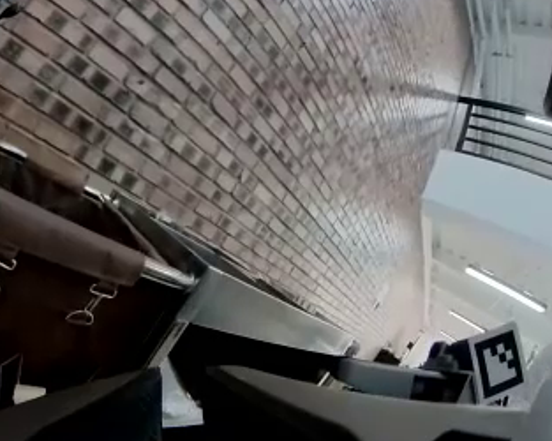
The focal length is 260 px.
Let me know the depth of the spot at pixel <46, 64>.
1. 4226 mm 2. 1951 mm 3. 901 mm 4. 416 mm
4.
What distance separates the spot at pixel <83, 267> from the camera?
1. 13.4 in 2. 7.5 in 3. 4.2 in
2.
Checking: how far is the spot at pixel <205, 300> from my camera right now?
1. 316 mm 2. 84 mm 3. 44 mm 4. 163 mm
1.
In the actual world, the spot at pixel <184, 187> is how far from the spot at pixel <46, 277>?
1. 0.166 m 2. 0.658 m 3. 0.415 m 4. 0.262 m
2.
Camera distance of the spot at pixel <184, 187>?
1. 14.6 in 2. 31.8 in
2.
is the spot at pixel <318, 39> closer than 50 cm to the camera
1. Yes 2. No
2.
